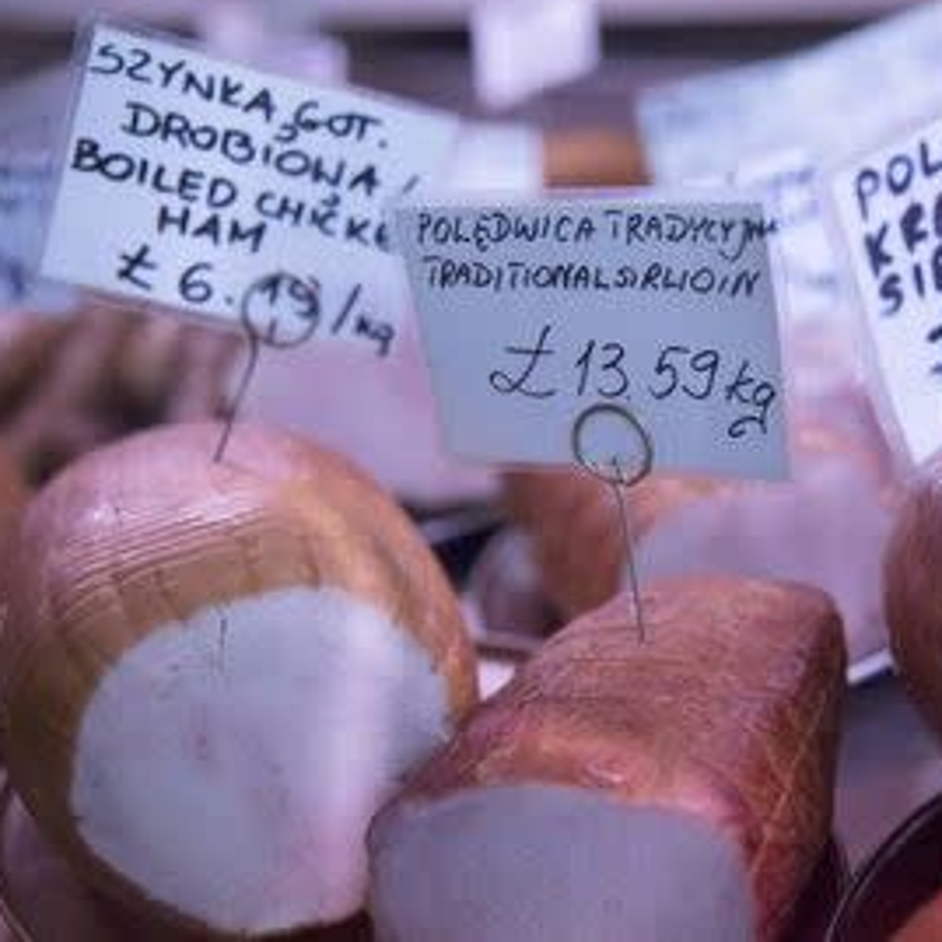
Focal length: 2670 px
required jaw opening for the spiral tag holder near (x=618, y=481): 1.6 cm
